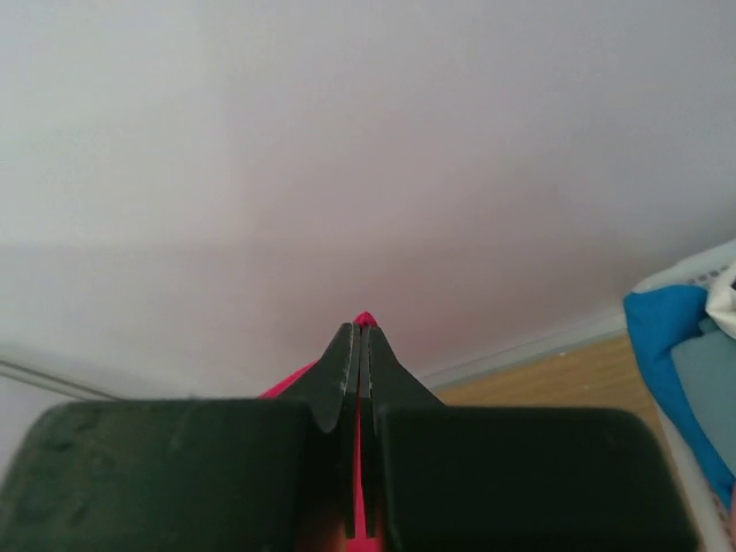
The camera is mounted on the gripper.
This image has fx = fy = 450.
Operator: Camera distance of pixel (230, 349)?
Robot: around 0.758 m
Operator: Give me the depth of pixel (397, 375).
Robot: around 0.094 m
Operator: How far is pixel (314, 22) located from pixel (230, 349)?
Robot: around 0.568 m
Operator: Of pixel (20, 238) and pixel (314, 22), which one is farther from the camera?
Robot: pixel (20, 238)
Operator: I need the depth offset of pixel (114, 231) relative to pixel (177, 534), please.
Robot: around 0.497 m
